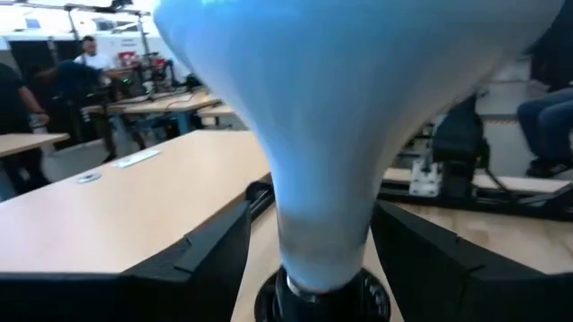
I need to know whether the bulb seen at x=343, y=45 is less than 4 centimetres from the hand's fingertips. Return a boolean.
False
